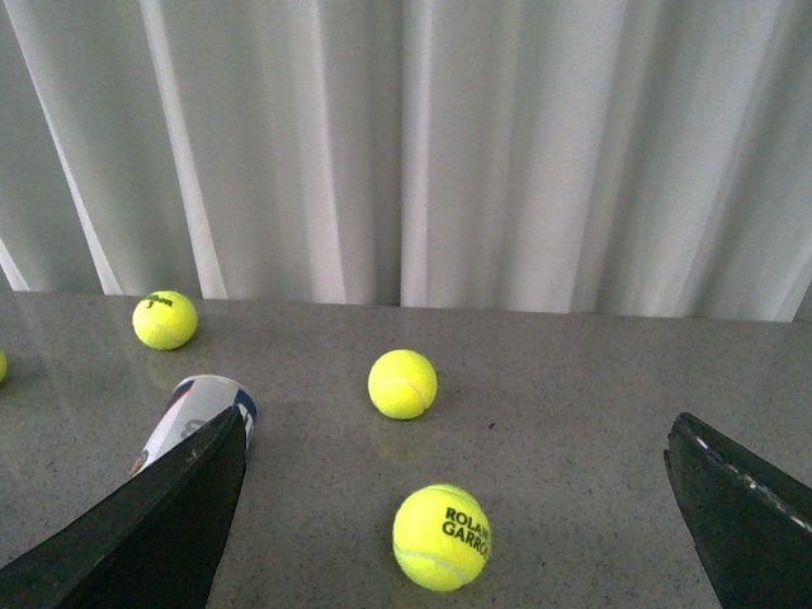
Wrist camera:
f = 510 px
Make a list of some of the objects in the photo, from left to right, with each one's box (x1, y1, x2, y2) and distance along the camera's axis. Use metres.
- silver can: [129, 374, 258, 477]; 0.409 m
- yellow tennis ball: [132, 291, 198, 350]; 0.563 m
- yellow tennis ball: [368, 349, 438, 420]; 0.469 m
- yellow tennis ball: [393, 485, 492, 591]; 0.322 m

